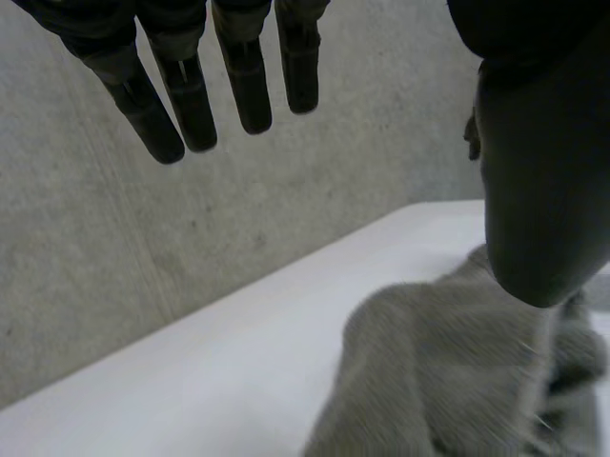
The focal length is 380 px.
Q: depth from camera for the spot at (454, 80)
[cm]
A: 109.0 cm
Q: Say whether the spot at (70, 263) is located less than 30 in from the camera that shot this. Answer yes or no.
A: Yes
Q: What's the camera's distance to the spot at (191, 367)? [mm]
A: 472 mm
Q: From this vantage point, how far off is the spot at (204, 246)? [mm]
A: 697 mm
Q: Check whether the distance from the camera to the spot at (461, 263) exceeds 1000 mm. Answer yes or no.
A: No
